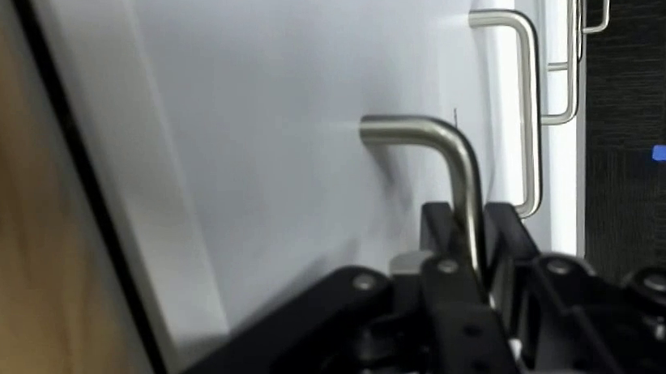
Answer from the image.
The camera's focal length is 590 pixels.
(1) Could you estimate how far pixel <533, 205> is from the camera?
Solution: 11.7 in
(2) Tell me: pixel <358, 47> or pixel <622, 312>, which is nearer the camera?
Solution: pixel <622, 312>
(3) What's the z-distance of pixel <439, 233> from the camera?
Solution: 5.8 in
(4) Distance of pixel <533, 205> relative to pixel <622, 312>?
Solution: 8.0 in
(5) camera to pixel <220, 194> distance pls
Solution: 4.2 in
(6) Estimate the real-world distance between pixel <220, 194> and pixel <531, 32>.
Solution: 8.0 in
